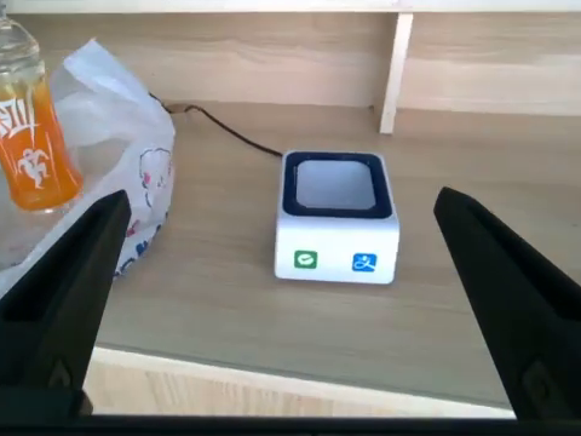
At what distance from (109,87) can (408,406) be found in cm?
34.3

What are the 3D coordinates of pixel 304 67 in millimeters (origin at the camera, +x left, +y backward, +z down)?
(-19, -582, -220)

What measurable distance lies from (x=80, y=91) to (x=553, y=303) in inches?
16.61

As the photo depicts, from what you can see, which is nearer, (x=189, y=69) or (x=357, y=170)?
(x=357, y=170)

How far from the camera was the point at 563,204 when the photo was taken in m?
0.405

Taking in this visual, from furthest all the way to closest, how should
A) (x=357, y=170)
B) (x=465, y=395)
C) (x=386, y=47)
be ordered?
(x=386, y=47) → (x=357, y=170) → (x=465, y=395)

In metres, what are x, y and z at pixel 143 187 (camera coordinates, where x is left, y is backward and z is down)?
(0.114, -0.298, -0.024)

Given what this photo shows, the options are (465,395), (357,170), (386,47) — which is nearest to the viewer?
(465,395)

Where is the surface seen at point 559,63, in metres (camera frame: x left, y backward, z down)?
(-0.354, -0.554, -0.204)

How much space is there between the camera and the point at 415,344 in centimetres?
26.6

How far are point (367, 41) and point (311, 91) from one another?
10.3 centimetres

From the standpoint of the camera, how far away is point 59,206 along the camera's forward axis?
1.123ft

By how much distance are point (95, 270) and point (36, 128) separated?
0.270 m

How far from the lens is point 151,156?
311 mm

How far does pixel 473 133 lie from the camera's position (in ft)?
1.738

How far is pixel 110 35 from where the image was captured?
58.4 cm

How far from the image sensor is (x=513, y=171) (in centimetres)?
45.3

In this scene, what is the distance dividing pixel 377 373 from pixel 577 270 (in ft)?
0.647

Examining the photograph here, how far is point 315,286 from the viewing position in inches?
11.97

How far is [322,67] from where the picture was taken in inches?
22.79

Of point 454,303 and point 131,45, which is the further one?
point 131,45

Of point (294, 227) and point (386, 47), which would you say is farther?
point (386, 47)

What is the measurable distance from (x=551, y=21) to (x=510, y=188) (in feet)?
0.840
